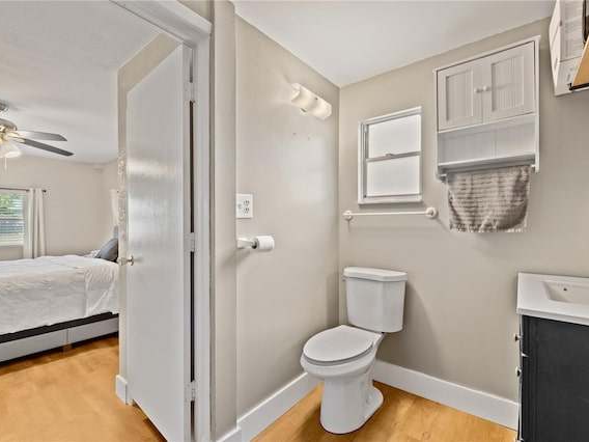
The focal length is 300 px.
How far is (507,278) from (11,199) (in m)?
6.17

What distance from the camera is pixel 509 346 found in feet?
5.38

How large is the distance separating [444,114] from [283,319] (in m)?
1.53

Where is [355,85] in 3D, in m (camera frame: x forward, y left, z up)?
(2.25, -0.46, 1.02)

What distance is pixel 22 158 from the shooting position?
4.74 metres

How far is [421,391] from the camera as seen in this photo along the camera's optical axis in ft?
6.35

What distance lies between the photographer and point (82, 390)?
2.16m

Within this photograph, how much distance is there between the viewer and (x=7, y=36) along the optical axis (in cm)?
182

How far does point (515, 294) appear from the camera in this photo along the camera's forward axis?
5.30 ft

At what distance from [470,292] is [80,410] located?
250cm

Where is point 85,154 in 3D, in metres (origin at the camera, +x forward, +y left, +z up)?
(4.75, 3.16, 1.01)

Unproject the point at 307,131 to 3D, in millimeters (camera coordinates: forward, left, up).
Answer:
(2039, -92, 605)

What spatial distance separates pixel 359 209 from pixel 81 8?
1.95m

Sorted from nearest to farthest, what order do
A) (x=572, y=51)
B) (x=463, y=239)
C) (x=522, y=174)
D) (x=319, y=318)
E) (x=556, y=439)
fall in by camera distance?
1. (x=556, y=439)
2. (x=572, y=51)
3. (x=522, y=174)
4. (x=463, y=239)
5. (x=319, y=318)

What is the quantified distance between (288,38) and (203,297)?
1.51 metres

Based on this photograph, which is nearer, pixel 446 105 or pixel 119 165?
pixel 446 105

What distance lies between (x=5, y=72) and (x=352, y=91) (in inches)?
98.8

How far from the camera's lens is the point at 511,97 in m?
1.50

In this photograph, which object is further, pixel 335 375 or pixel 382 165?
pixel 382 165

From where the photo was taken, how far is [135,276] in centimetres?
183

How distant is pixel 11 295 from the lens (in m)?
2.62

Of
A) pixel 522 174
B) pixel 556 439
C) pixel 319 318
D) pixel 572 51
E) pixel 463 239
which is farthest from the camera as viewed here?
pixel 319 318

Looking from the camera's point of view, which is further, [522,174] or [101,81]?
[101,81]
